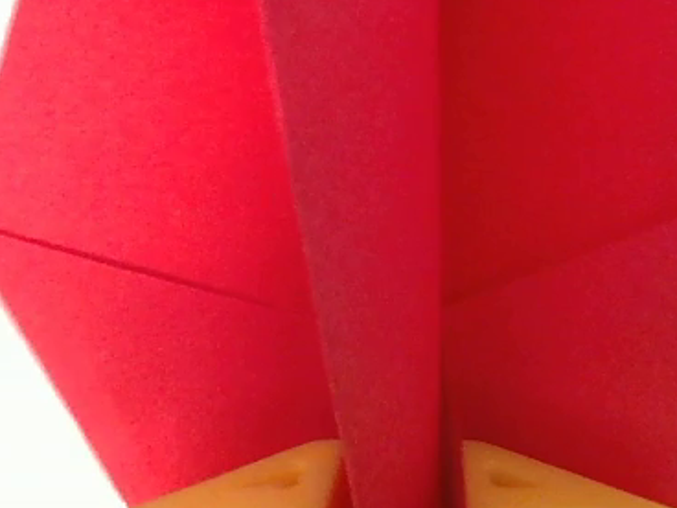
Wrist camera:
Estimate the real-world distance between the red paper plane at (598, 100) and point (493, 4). 1.7 centimeters
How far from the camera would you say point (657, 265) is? 8.8 centimeters
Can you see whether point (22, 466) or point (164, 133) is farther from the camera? Point (22, 466)
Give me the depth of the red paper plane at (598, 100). 8.5 centimeters
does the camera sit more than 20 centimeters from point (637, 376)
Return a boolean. False
